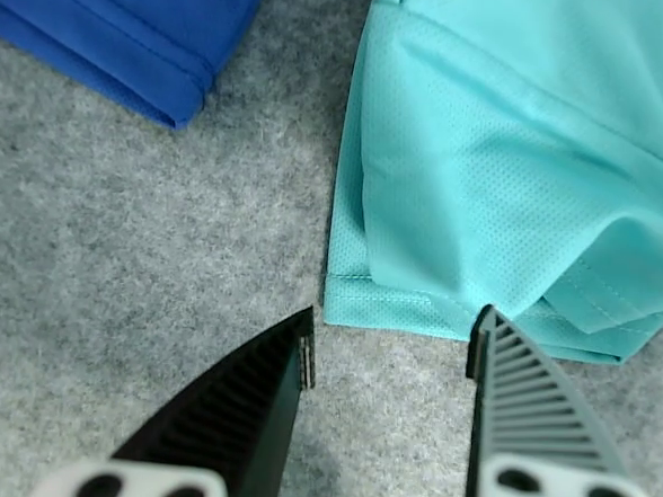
Depth reading at the spot at (x=413, y=376)?
Answer:
Close to 177 millimeters.
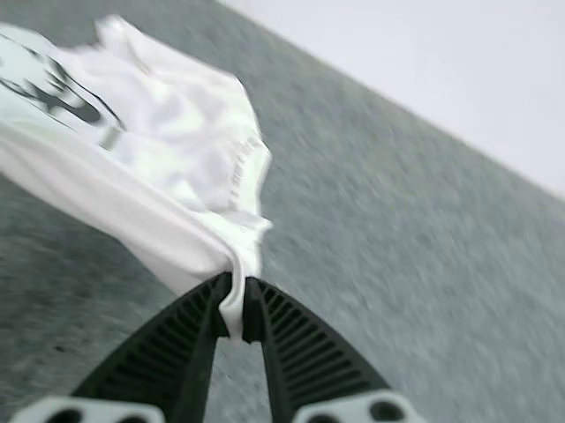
Depth reading at the spot at (x=312, y=224)?
Answer:
Close to 332 millimeters.
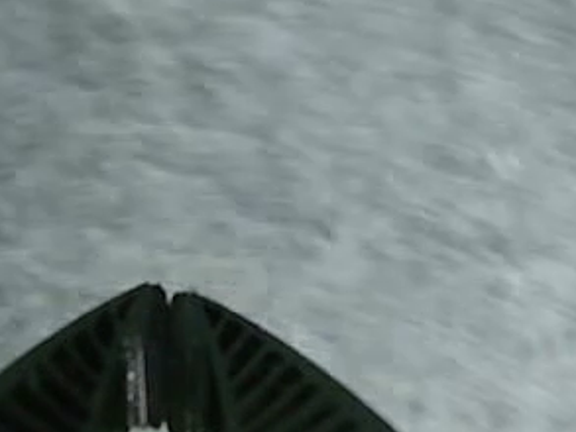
Depth reading at the spot at (x=42, y=142)?
Answer:
Close to 215 millimeters.
